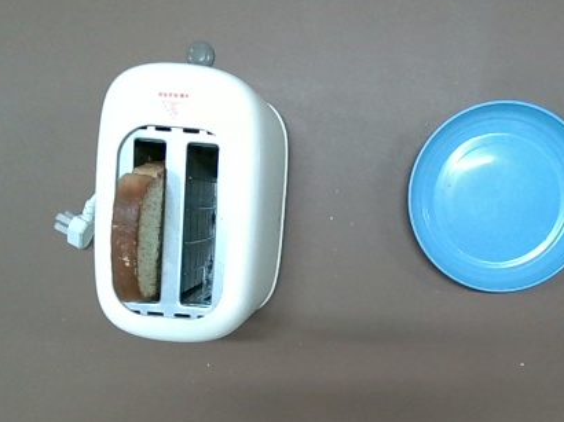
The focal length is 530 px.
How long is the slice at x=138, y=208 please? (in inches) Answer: approx. 4 in
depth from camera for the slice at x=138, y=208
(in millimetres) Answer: approx. 374 mm
